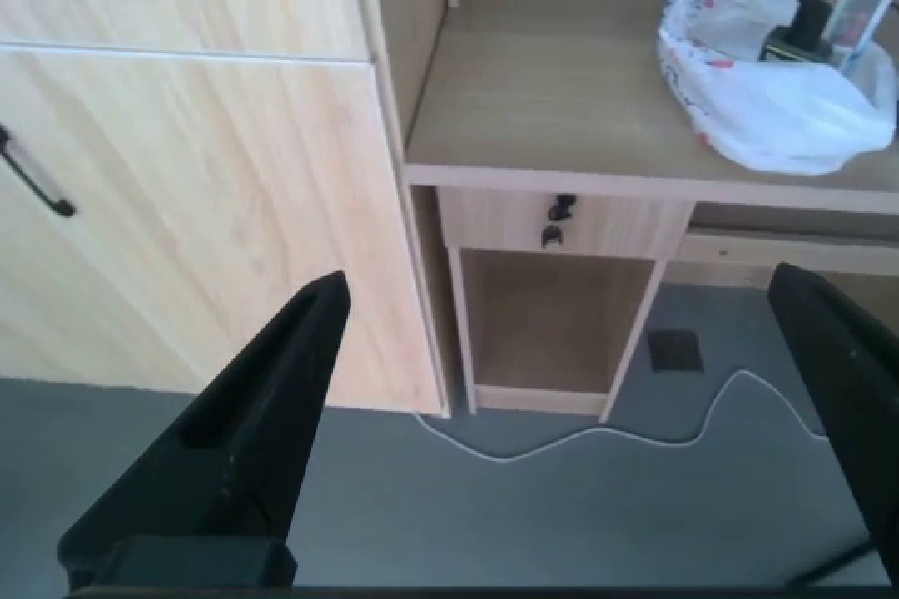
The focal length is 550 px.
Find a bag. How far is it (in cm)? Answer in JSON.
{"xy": [789, 117], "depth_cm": 54.3}
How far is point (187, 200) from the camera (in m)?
0.646
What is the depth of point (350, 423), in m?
1.132
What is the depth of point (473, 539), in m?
1.018
